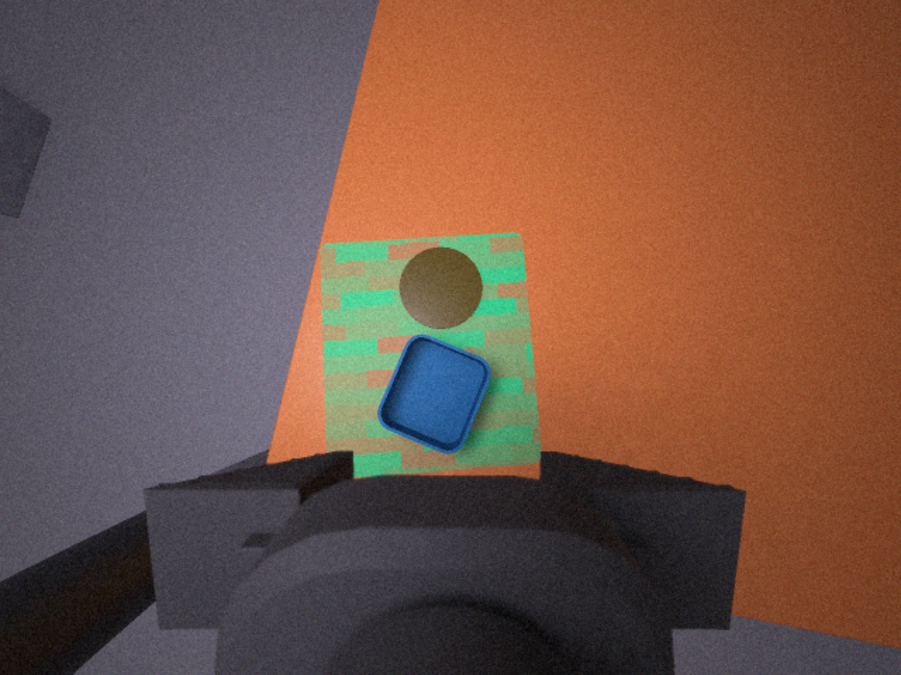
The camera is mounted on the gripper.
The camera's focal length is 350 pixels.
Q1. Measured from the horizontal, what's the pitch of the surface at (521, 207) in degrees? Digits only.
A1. 0

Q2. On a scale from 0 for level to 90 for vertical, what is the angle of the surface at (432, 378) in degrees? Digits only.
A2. 0

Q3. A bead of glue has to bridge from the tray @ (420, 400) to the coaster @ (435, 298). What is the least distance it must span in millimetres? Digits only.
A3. 14

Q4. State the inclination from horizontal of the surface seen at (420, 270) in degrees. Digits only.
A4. 0

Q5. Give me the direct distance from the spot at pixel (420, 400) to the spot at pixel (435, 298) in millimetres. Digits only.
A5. 125

